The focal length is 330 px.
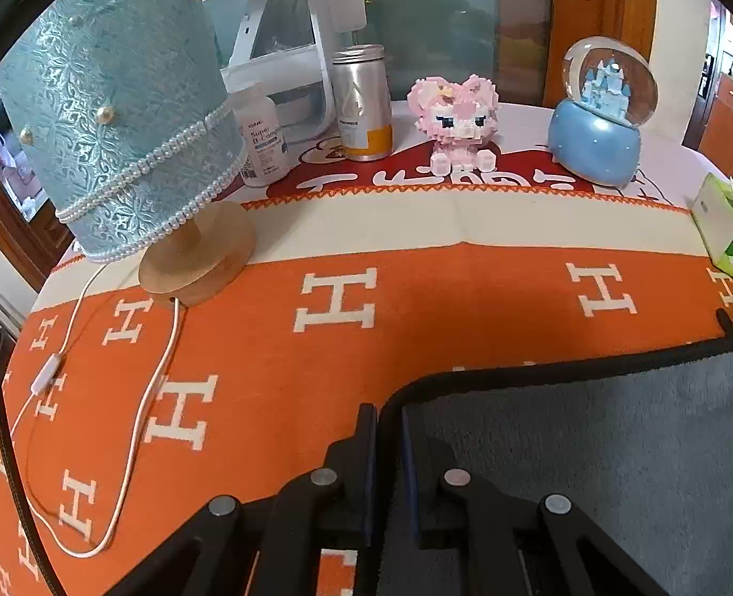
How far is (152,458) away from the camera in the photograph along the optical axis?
0.140 meters

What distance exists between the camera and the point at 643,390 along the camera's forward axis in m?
0.121

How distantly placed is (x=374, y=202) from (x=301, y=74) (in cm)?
16.8

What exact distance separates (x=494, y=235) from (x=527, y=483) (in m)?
0.161

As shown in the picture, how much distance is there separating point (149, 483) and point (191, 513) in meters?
0.035

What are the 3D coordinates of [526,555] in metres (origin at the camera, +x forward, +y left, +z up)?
(0.051, -0.037, -0.059)

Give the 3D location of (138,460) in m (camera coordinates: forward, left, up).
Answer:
(0.139, 0.135, -0.090)

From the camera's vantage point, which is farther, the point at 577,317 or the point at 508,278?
the point at 508,278

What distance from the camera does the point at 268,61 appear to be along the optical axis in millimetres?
250

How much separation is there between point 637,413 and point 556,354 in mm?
57

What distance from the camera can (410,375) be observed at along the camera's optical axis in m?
0.157

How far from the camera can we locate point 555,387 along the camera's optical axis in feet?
0.434

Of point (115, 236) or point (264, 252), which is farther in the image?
point (264, 252)

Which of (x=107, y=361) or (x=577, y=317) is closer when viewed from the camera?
(x=577, y=317)

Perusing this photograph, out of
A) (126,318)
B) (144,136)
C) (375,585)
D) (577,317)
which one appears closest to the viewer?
(375,585)

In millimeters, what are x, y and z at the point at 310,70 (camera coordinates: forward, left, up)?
(266, 58, 228)

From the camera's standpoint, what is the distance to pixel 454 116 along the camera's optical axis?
0.763 feet

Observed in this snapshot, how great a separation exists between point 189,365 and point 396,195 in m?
0.193

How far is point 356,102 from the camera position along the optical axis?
255 mm

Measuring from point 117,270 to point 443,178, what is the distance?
31.8cm

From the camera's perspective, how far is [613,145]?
0.213 m

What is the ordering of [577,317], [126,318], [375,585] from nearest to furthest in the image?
[375,585]
[577,317]
[126,318]

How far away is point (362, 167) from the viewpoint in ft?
0.956
